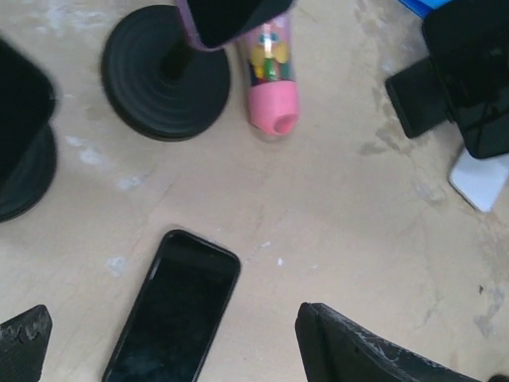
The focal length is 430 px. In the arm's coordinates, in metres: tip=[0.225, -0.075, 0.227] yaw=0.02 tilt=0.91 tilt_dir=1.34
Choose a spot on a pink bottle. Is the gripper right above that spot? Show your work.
Pink bottle: pixel (266, 42)
Where the gripper would land: (113, 282)
Error right in the image ≈ 0.116 m
Error up in the image ≈ 0.198 m
Image right, in the arm's axes = (cos(yaw), sin(yaw)) = (cos(0.02), sin(0.02)) = (1.000, 0.020)
Image up, in the arm's axes = (-sin(yaw), cos(yaw)) = (-0.020, 1.000)
Move = error right · image right + error up · image up = 0.116 · (1.000, 0.020) + 0.198 · (-0.020, 1.000) = (0.112, 0.200) m
Target = tip + move = (0.225, -0.075) + (0.112, 0.200) = (0.337, 0.125) m
Distance to move = √(0.112² + 0.200²) = 0.229 m
Lined up (within 0.02 m)? 0.229 ≥ 0.02, so no
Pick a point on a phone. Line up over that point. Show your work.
Phone: pixel (150, 378)
Where the gripper would land: (113, 282)
Error right in the image ≈ 0.029 m
Error up in the image ≈ -0.080 m
Image right, in the arm's axes = (cos(yaw), sin(yaw)) = (cos(0.02), sin(0.02)) = (1.000, 0.020)
Image up, in the arm's axes = (-sin(yaw), cos(yaw)) = (-0.020, 1.000)
Move = error right · image right + error up · image up = 0.029 · (1.000, 0.020) + (-0.080) · (-0.020, 1.000) = (0.031, -0.079) m
Target = tip + move = (0.225, -0.075) + (0.031, -0.079) = (0.256, -0.154) m
Distance to move = √(0.031² + (-0.079)²) = 0.085 m
Already lined up (within 0.02 m)? 0.085 ≥ 0.02, so no
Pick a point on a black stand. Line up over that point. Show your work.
Black stand: pixel (164, 79)
Where the gripper would land: (113, 282)
Error right in the image ≈ 0.036 m
Error up in the image ≈ 0.165 m
Image right, in the arm's axes = (cos(yaw), sin(yaw)) = (cos(0.02), sin(0.02)) = (1.000, 0.020)
Image up, in the arm's axes = (-sin(yaw), cos(yaw)) = (-0.020, 1.000)
Move = error right · image right + error up · image up = 0.036 · (1.000, 0.020) + 0.165 · (-0.020, 1.000) = (0.033, 0.166) m
Target = tip + move = (0.225, -0.075) + (0.033, 0.166) = (0.258, 0.091) m
Distance to move = √(0.033² + 0.166²) = 0.169 m
Already lined up (within 0.02 m)? 0.169 ≥ 0.02, so no
